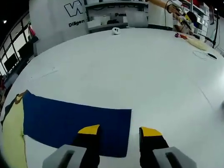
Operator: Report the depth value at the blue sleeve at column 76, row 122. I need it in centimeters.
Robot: The scene depth at the blue sleeve at column 76, row 122 is 14.9 cm.
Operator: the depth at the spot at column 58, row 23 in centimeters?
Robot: The depth of the spot at column 58, row 23 is 163.6 cm.
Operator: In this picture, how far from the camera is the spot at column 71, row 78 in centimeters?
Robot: The spot at column 71, row 78 appears at a camera distance of 25.2 cm.
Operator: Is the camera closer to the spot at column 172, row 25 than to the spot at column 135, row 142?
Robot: No
